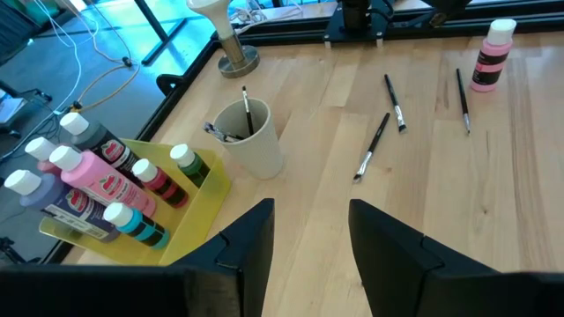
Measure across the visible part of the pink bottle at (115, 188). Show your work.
Real size ≈ 16.0 cm
Edges: (53, 152), (153, 211)
Size in the image = √((153 - 53)² + (211 - 152)²) = 116 px
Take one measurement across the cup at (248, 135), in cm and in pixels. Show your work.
Real size ≈ 12.4 cm
Edges: (236, 101), (264, 179)
Size in the image = √((264 - 236)² + (179 - 101)²) = 83 px
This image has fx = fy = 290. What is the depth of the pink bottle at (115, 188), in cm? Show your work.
Distance = focal length × real size / size in the image = 290 × 16.0 / 116 = 40.0 cm
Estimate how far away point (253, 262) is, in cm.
6.8
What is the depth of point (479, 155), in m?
0.374
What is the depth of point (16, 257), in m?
1.381
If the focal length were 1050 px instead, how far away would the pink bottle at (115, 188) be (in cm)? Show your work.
Distance = focal length × real size / size in the image = 1050 × 16.0 / 116 = 144.8 cm
